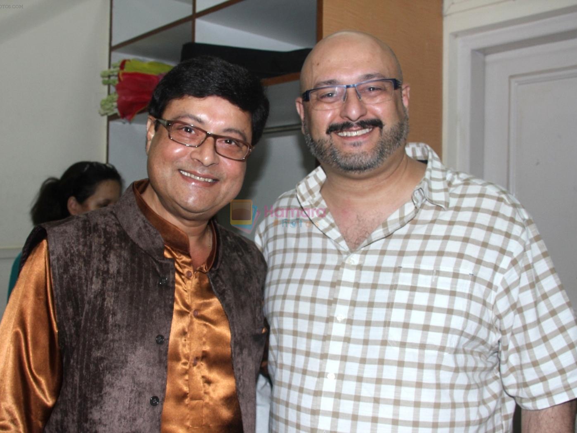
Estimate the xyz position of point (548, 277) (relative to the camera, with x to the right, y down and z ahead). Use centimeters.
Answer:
(62, 15, 130)

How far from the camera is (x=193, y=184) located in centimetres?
134

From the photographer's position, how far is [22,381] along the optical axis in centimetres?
117

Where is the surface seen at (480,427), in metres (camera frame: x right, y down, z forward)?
(0.47, 0.52, 1.33)

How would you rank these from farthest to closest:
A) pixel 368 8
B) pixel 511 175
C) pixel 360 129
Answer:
pixel 511 175 > pixel 368 8 > pixel 360 129

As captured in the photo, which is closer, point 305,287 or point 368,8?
point 305,287

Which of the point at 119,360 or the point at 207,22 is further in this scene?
the point at 207,22

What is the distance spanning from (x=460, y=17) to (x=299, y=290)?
1545 mm

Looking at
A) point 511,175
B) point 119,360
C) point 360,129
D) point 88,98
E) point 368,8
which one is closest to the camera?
point 119,360

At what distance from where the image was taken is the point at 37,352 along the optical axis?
119 centimetres

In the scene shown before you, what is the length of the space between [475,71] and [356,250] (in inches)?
55.0

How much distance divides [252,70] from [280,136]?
0.60 m

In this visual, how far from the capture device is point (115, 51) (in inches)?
127

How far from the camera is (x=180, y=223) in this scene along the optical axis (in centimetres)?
144

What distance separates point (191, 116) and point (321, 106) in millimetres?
378

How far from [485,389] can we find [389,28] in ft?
4.59

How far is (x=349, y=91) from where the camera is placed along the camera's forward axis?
1.48 metres

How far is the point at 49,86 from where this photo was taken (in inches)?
120

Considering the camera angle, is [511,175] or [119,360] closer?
[119,360]

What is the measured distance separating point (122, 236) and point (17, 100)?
6.61 ft

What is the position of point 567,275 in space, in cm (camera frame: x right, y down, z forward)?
(116, 25, 226)

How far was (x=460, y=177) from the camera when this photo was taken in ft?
4.84

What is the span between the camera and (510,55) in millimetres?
2404
